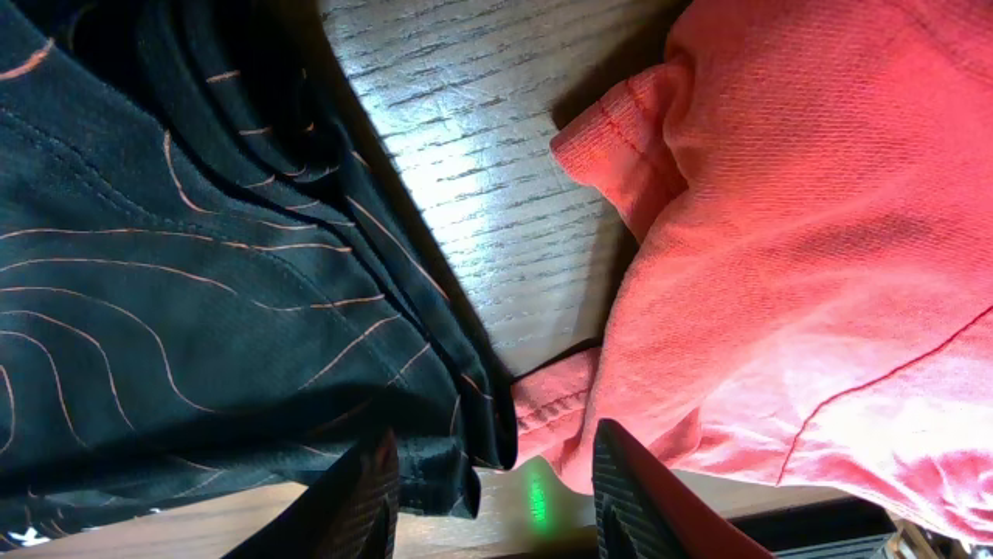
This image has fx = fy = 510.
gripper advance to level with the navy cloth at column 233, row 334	5 cm.
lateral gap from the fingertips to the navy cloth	7 cm left.
